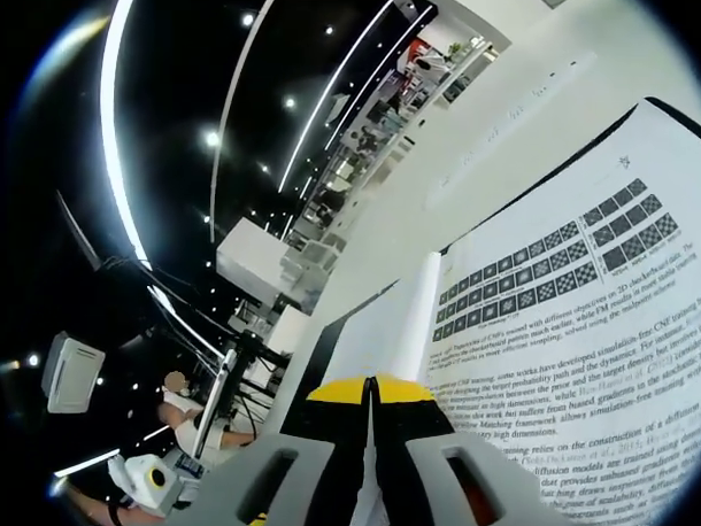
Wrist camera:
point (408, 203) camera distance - 39.2 cm.
